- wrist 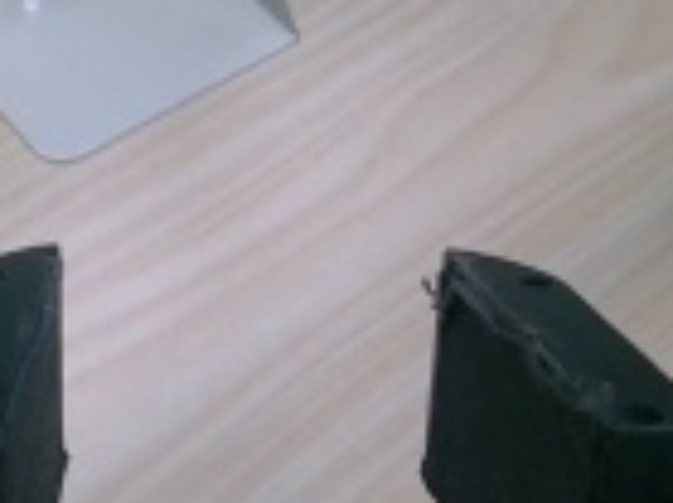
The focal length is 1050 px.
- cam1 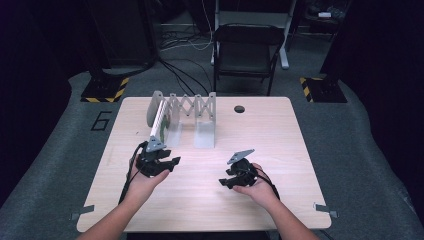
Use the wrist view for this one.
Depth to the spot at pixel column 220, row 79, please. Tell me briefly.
Roughly 11.6 inches from the viewpoint.
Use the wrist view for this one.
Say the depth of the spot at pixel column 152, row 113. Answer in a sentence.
That's 11.2 inches.
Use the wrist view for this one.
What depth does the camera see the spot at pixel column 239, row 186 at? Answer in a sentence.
It's about 10.8 inches away.
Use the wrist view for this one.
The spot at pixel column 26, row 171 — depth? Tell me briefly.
Around 10.5 inches.
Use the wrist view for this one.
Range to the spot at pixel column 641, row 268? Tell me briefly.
Around 11.1 inches.
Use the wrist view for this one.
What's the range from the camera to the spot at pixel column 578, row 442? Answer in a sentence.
It's about 3.1 inches away.
